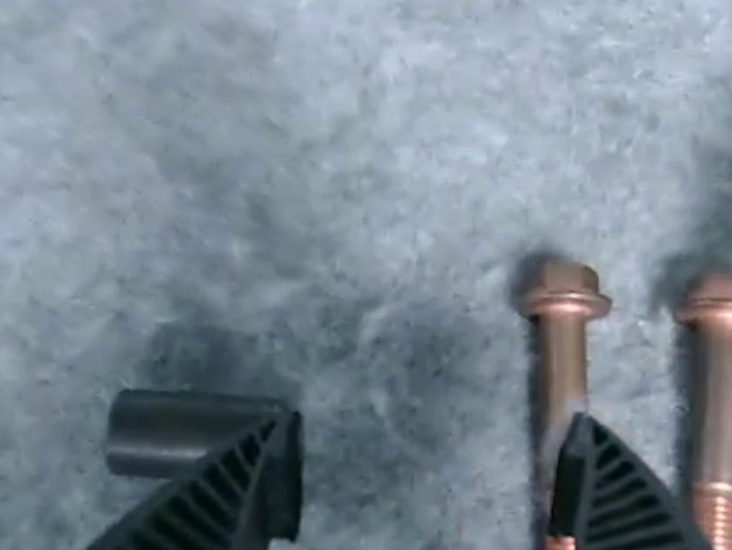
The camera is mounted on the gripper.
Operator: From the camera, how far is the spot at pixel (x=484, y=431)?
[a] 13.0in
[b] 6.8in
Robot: b
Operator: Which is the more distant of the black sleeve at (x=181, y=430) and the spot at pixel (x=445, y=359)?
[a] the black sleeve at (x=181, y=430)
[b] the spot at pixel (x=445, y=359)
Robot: b
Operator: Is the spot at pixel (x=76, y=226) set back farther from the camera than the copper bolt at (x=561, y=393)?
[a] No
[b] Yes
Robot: b
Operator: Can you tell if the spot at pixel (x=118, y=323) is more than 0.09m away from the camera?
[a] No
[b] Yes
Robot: b
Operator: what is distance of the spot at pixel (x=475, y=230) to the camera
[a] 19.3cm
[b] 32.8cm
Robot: a
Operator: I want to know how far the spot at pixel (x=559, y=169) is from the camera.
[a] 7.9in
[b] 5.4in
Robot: a
